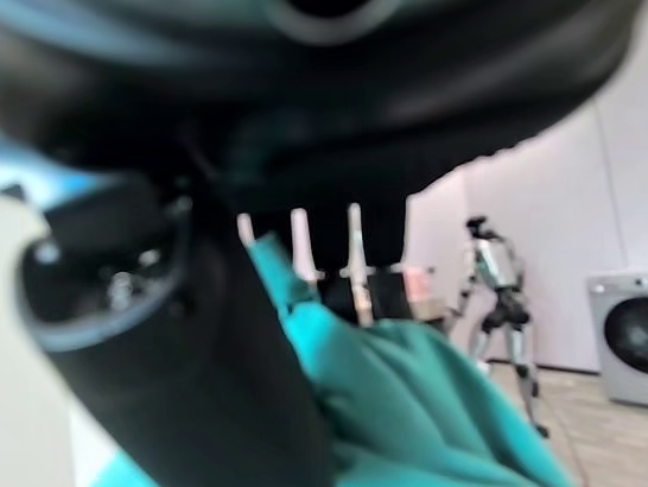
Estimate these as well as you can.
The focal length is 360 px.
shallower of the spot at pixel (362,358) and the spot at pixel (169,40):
the spot at pixel (169,40)
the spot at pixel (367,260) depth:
13.5 centimeters
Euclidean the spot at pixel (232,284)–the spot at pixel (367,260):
8.0 centimeters
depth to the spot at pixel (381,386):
9.5 centimeters
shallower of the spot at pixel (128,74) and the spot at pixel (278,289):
the spot at pixel (128,74)
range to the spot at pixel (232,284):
6.2 centimeters
